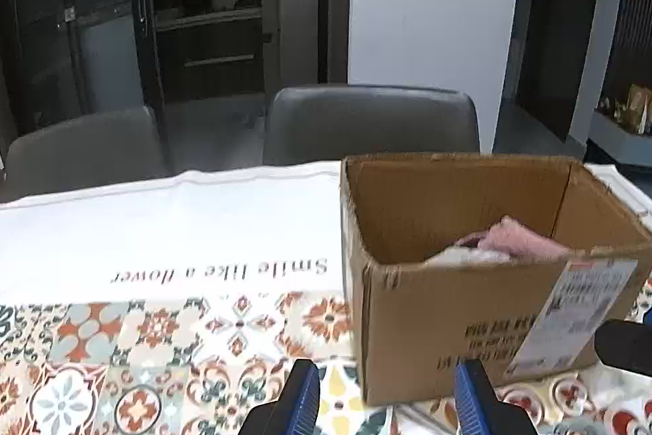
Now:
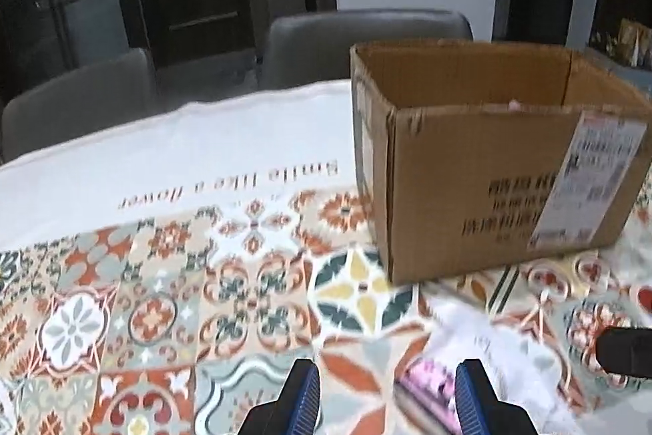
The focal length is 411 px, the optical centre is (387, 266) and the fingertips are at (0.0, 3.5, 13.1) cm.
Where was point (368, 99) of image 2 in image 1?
[351, 232]
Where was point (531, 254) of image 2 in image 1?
[508, 380]
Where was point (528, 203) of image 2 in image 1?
[506, 342]
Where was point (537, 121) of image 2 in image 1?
[520, 271]
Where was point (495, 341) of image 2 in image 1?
out of view
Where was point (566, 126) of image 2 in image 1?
[550, 274]
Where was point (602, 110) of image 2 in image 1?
[590, 255]
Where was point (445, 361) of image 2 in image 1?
out of view
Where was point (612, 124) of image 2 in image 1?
[600, 266]
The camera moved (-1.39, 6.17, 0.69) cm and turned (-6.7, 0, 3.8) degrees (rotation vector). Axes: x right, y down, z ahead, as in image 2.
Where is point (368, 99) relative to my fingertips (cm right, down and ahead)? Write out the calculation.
Match in image 1: (351, 232)
Lens distortion: too large to triangulate
Depth ≈ 26.4 cm
Right of the camera ≈ -1.3 cm
Down from the camera ≈ -11.4 cm
From the fingertips = (right, down, depth) − fingertips = (-1.3, -11.4, 26.4) − (0.0, 3.5, 13.1) = (-1.3, -14.9, 13.3) cm
Between the fingers? no
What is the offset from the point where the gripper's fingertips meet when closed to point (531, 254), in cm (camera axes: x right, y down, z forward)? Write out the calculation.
Match in image 1: (508, 380)
Lens distortion: too large to triangulate
Depth ≈ 34.0 cm
Right of the camera ≈ 12.5 cm
Down from the camera ≈ -1.0 cm
From the fingertips = (right, down, depth) − fingertips = (12.5, -1.0, 34.0) − (0.0, 3.5, 13.1) = (12.5, -4.5, 20.9) cm
Between the fingers? no
